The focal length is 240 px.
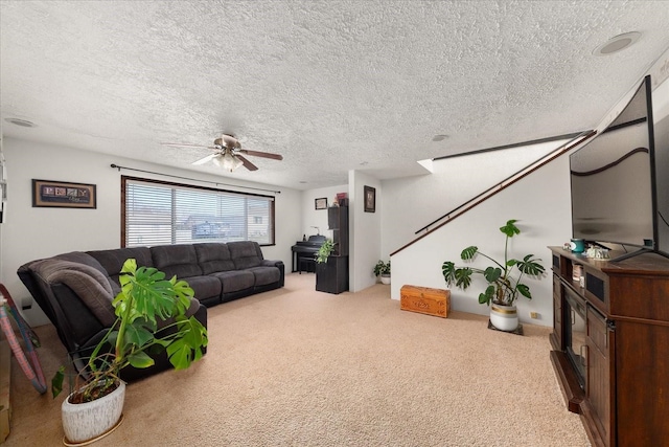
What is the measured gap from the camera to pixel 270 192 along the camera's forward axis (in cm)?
627

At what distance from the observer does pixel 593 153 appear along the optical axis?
1791 millimetres

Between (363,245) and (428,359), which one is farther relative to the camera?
(363,245)

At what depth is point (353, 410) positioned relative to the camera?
1.62 meters

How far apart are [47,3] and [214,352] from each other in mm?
2640

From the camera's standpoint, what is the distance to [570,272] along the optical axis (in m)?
1.87

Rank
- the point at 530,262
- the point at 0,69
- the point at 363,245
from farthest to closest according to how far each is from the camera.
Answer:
1. the point at 363,245
2. the point at 530,262
3. the point at 0,69

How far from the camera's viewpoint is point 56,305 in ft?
5.84

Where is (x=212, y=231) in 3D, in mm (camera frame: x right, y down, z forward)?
(-2639, 181, 5254)

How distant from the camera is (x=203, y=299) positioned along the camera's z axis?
3691 millimetres

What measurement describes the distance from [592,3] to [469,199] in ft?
12.7

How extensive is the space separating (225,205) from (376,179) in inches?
138

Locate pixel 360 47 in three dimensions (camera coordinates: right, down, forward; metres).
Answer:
(0.16, -1.09, 1.50)

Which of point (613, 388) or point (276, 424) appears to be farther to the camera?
point (276, 424)

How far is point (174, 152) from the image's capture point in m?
3.55

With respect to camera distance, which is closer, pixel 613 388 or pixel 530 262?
pixel 613 388

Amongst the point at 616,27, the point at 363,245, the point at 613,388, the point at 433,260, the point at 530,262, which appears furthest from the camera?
the point at 363,245

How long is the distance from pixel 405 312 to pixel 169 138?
12.7ft

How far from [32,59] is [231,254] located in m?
3.65

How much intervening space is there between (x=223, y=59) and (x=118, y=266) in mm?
3364

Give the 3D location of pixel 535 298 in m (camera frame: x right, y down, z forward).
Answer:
(2.53, 0.95, 3.04)

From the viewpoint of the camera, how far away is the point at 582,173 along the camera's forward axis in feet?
6.34

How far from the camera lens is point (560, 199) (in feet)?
9.71
